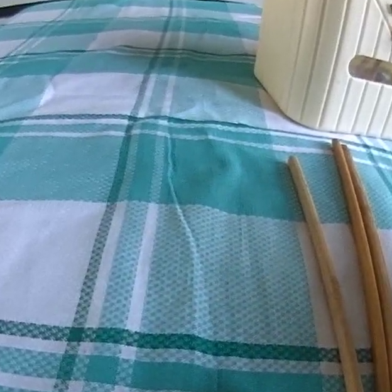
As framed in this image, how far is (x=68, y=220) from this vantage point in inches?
7.17

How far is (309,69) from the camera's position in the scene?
0.868 ft

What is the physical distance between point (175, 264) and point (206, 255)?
15 millimetres

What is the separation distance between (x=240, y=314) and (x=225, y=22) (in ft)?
1.619

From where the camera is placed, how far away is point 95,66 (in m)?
0.350

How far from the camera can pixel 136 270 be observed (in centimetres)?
16.1

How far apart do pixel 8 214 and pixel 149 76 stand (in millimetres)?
197

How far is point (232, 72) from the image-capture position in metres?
0.360

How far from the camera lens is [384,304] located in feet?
0.507

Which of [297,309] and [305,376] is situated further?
[297,309]

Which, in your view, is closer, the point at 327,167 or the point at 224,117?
the point at 327,167

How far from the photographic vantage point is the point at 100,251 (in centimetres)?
16.8

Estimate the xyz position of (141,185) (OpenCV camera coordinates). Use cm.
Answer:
(-2.9, -0.6, 20.8)

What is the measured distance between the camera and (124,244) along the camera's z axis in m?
0.172

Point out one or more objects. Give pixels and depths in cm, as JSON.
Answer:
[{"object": "chopsticks", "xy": [372, 274], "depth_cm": 16.8}, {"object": "holder", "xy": [360, 60], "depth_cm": 25.2}, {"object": "tablecloth", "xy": [20, 248], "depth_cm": 16.5}]

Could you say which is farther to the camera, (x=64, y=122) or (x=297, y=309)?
(x=64, y=122)

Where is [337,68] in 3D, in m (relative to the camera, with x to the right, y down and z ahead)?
(0.101, -0.095, 0.255)

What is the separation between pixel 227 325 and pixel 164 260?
0.041 metres
